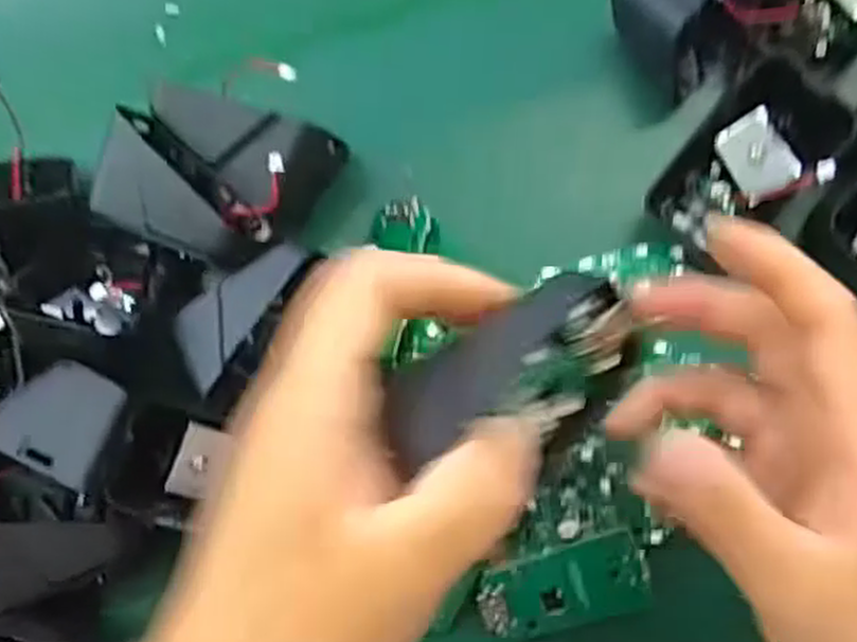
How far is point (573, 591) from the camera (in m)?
0.306
